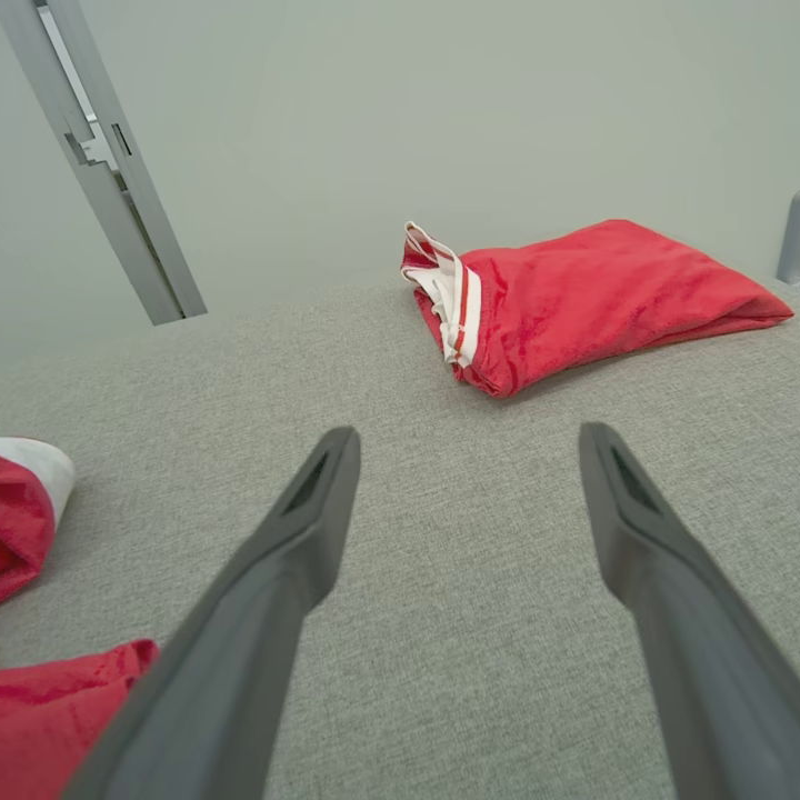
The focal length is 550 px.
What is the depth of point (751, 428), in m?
0.262
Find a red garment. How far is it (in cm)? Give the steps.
Location: (545, 307)
Endpoints: (422, 310), (787, 306)
Apparent span = √((787 − 422)² + (310 − 306)²) = 365 px
True span ≈ 22.2 cm
Distance from the camera = focal length × true span ÷ apparent span = 550 × 22.2 ÷ 365 = 33.5 cm
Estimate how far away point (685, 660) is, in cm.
6.5
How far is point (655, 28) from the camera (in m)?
0.712
